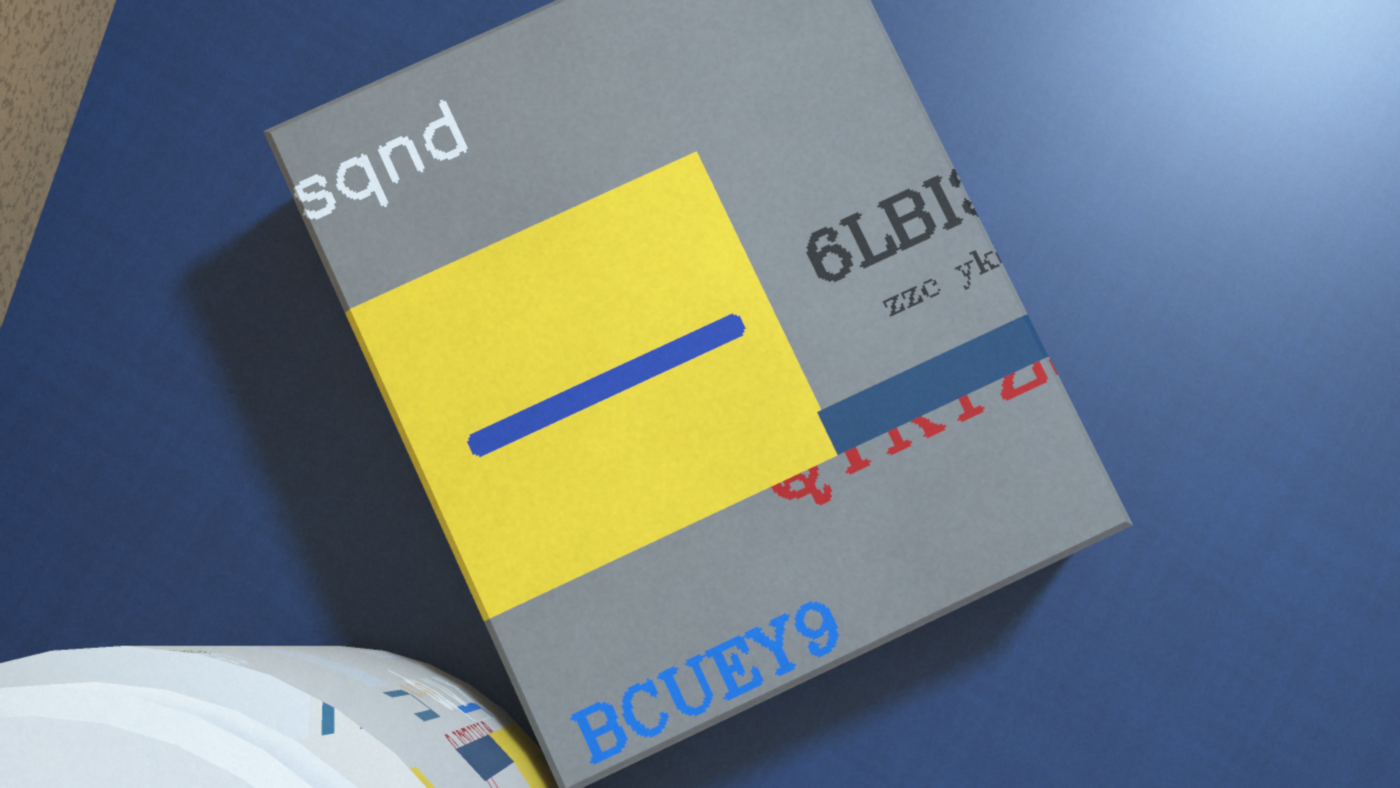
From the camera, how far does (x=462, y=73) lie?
222 millimetres

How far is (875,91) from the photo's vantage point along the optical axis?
223 mm

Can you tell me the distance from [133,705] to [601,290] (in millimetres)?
102

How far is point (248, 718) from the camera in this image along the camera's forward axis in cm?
13.7

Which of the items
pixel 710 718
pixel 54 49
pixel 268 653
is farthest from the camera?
pixel 54 49

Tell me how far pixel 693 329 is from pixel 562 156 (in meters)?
0.026

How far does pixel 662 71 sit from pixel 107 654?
10.7cm

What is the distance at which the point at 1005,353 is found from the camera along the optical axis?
218 millimetres

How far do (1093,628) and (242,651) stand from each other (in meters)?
0.121

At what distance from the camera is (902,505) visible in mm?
216

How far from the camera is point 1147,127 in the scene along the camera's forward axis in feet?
0.823

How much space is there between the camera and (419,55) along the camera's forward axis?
0.251 meters

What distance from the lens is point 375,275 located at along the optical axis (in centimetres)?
21.9

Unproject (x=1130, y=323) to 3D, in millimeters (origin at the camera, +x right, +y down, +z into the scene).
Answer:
(58, -9, 247)

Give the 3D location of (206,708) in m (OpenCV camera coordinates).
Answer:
(-0.036, 0.023, 0.133)

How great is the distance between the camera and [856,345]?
0.218 m

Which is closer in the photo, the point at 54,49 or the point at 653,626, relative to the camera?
the point at 653,626

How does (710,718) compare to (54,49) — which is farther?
(54,49)

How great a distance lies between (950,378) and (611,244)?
0.143 feet

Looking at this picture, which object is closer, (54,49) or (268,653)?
(268,653)

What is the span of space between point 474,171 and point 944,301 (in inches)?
2.30

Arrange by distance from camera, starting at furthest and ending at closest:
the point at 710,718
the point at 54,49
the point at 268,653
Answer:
the point at 54,49, the point at 710,718, the point at 268,653

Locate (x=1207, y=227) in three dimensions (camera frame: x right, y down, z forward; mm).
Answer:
(69, -23, 249)
